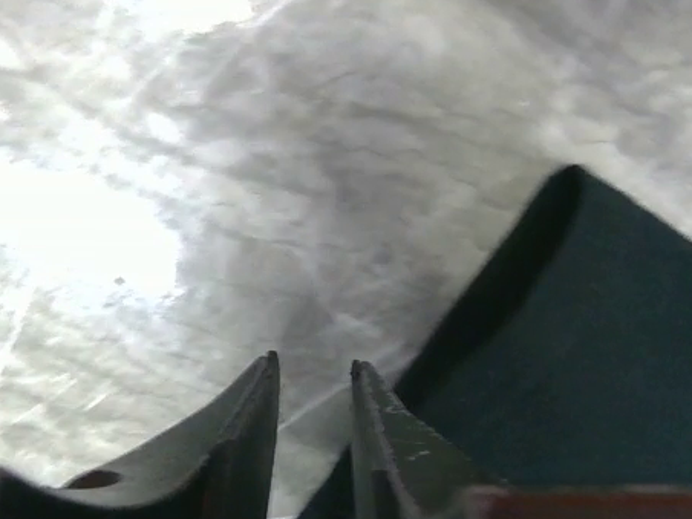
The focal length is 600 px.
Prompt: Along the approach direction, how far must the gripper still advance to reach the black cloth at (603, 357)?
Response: about 13 millimeters

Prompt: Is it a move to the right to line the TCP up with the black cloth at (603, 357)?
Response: yes

